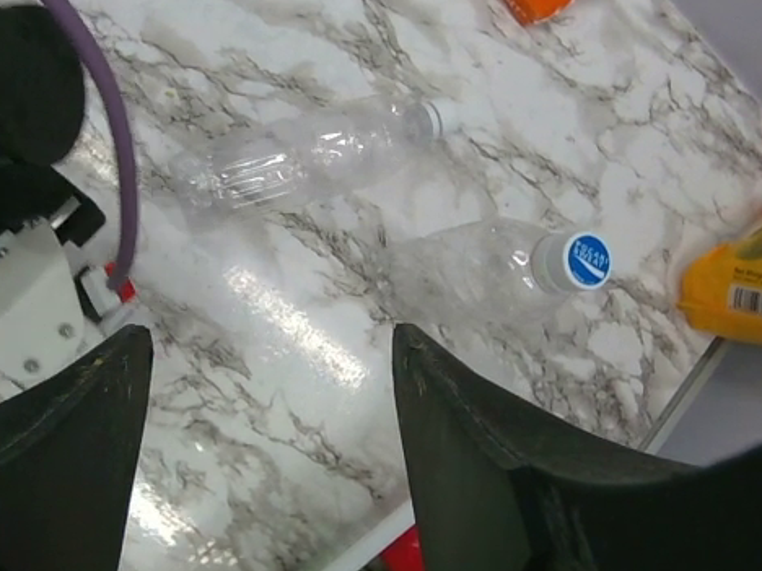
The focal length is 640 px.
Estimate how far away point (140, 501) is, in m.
0.46
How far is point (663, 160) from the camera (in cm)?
56.5
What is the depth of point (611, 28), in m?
0.56
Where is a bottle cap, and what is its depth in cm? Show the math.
Location: (575, 262)
Edges: (533, 261), (611, 261)
Apparent span = 611 - 533 = 78 px
Actual span ≈ 3.6 cm
Depth = focal length · actual span / apparent span = 640 · 3.6 / 78 = 29.5 cm
